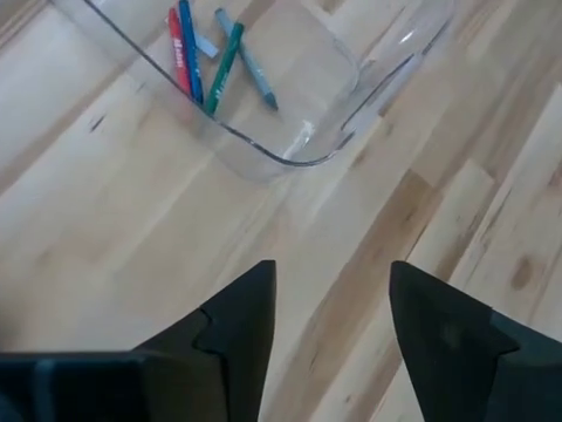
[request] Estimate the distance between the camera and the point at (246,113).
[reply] The range from the camera to the point at (246,113) is 0.301 meters.
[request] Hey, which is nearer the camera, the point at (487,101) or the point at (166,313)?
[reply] Between the point at (166,313) and the point at (487,101), the nearer to the camera turns out to be the point at (166,313).
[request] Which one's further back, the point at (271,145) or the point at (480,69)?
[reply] Checking the point at (271,145) against the point at (480,69), the farther from the camera turns out to be the point at (480,69).
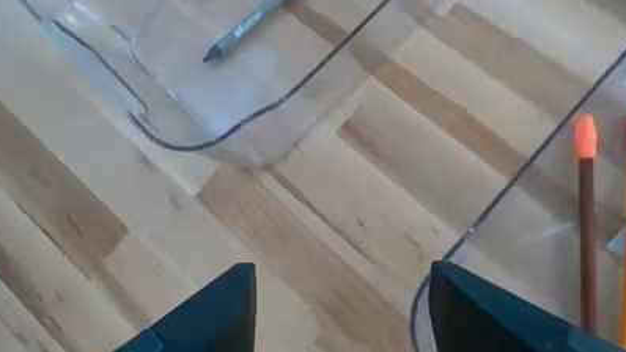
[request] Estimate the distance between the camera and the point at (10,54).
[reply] The range from the camera to the point at (10,54) is 0.376 meters.
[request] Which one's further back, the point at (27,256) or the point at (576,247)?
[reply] Checking the point at (27,256) against the point at (576,247), the farther from the camera turns out to be the point at (27,256).
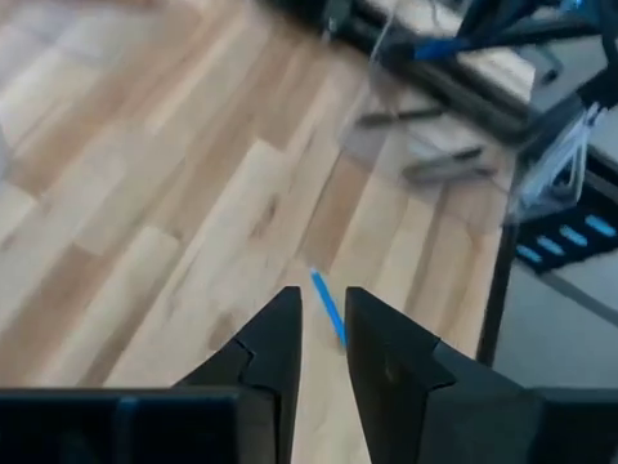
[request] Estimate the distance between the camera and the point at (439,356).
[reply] The range from the camera to the point at (439,356) is 0.070 meters.
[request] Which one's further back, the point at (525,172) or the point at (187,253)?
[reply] Checking the point at (525,172) against the point at (187,253), the farther from the camera turns out to be the point at (525,172).
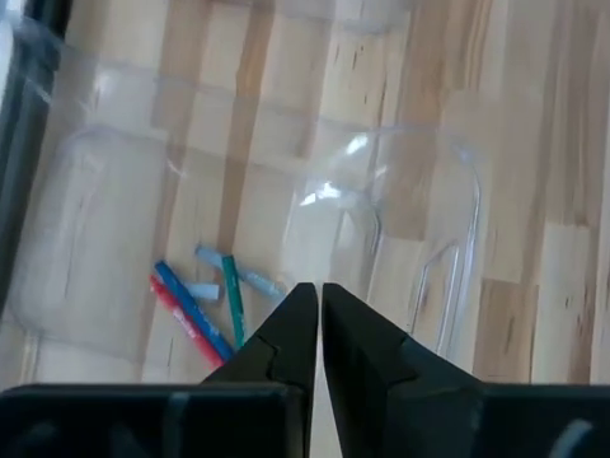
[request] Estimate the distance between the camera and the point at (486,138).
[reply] The range from the camera to the point at (486,138) is 0.310 meters.
